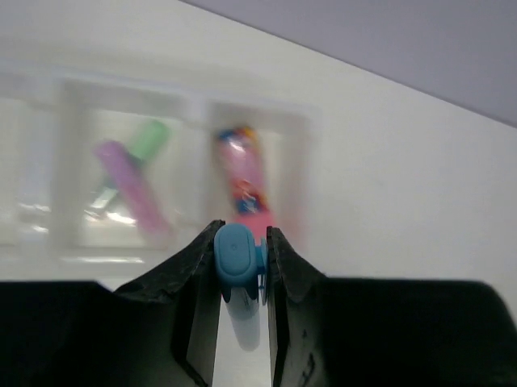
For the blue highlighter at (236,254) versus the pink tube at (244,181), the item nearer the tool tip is the blue highlighter.
